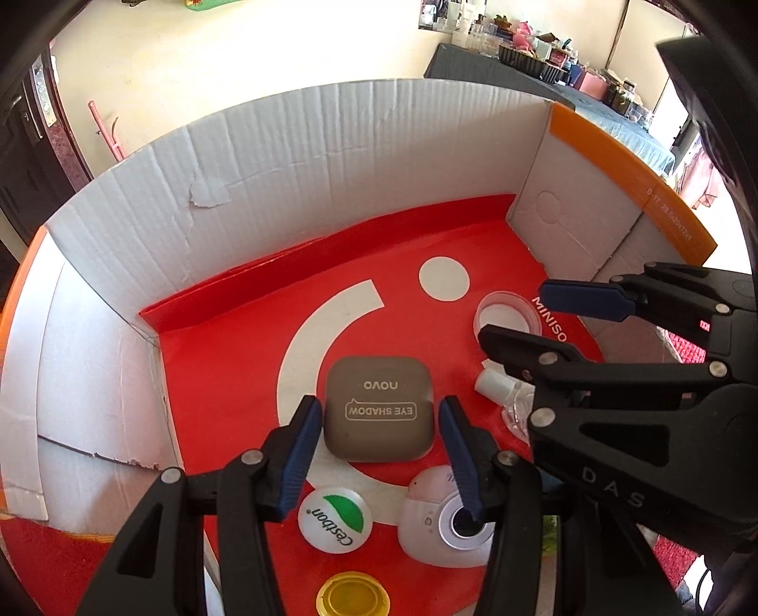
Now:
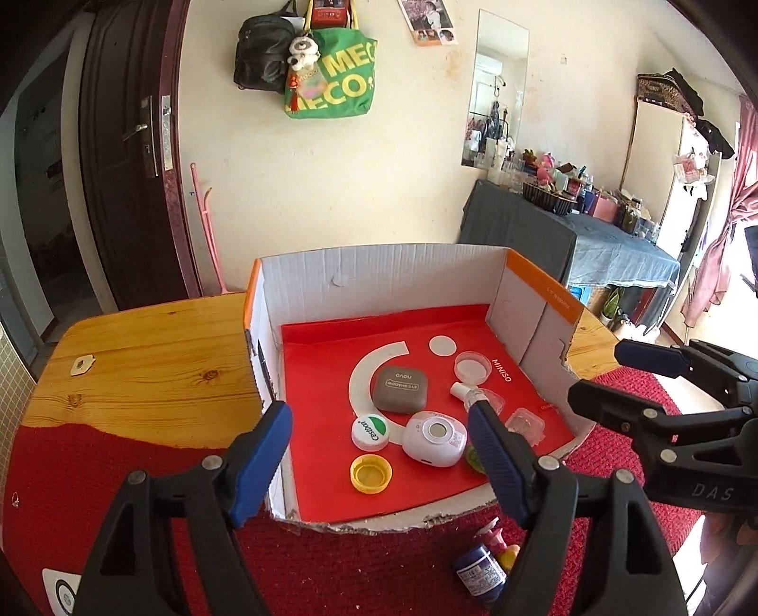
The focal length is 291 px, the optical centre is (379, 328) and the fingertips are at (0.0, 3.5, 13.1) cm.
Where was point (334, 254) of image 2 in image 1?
[175, 145]
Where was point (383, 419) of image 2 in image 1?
[356, 496]
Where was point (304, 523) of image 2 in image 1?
out of view
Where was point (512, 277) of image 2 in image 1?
[563, 153]
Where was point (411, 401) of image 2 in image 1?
[403, 438]
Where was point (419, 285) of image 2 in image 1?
[390, 169]
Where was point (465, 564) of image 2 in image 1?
out of view
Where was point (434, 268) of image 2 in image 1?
[418, 133]
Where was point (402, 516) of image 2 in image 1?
out of view
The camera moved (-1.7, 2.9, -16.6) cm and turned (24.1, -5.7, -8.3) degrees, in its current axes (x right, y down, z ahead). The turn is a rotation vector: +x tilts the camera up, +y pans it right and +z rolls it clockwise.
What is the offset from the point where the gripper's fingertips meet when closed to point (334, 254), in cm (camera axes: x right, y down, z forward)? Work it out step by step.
Match in image 1: (175, 145)
Lens distortion: too large to triangulate
Depth by eye ≈ 27.2 cm
Right of the camera ≈ -4.4 cm
Down from the camera ≈ -7.2 cm
Offset = (right, down, depth) - fingertips = (-4.4, -7.2, 27.2) - (0.0, 3.5, 13.1) = (-4.4, -10.7, 14.1) cm
Between the fingers? no
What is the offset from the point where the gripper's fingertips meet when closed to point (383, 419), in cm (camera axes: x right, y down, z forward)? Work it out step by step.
Match in image 1: (356, 496)
Lens distortion: noticeable, but triangulation still works here
Corrected for the turn = (356, 496) rotated by (-24.1, 5.7, 8.3) degrees = (335, 719)
Disparity in y = 719 - 419 = 300 px
Pixels from centre = 719 - 328 = 391 px
Depth = (focal length * move down - pixels from centre * move ahead) / disparity = (291 * 2.9 - 391 * (-16.6)) / 300 = (843.9 - (-6490.6)) / 300 = 7334.5 / 300 = 24.4 cm
Right of the camera ≈ 0.4 cm
Down from the camera ≈ 7.9 cm
Offset = (right, down, depth) - fingertips = (0.4, 7.9, 24.4) - (0.0, 3.5, 13.1) = (0.4, 4.4, 11.3) cm
Between the fingers? no
